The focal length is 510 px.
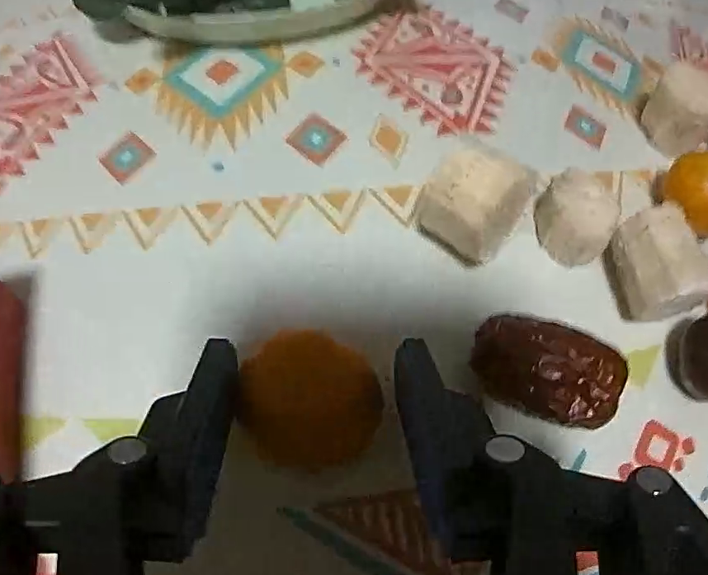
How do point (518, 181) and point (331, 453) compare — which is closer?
point (331, 453)

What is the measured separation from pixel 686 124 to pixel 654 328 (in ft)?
0.292

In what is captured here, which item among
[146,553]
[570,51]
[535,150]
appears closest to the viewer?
[146,553]

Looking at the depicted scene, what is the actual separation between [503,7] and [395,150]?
129 millimetres

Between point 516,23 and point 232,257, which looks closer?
point 232,257

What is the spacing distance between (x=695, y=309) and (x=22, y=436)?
22.2 centimetres

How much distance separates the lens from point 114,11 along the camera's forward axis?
17.8 centimetres

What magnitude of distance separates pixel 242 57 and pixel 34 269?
0.405ft

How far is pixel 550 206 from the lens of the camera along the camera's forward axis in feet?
0.502

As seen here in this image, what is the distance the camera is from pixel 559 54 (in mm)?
214

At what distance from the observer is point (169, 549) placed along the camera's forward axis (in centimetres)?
6.6

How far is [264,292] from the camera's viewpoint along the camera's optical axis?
14.9 centimetres

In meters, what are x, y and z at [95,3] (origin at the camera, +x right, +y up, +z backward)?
(-0.114, 0.123, -0.178)

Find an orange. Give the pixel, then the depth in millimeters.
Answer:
[311,407], 107 millimeters

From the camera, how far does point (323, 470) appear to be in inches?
4.97

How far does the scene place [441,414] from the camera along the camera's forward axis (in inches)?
3.62

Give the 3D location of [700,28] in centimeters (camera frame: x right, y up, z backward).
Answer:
(24.0, 16.2, -25.0)

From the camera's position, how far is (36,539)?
0.202ft
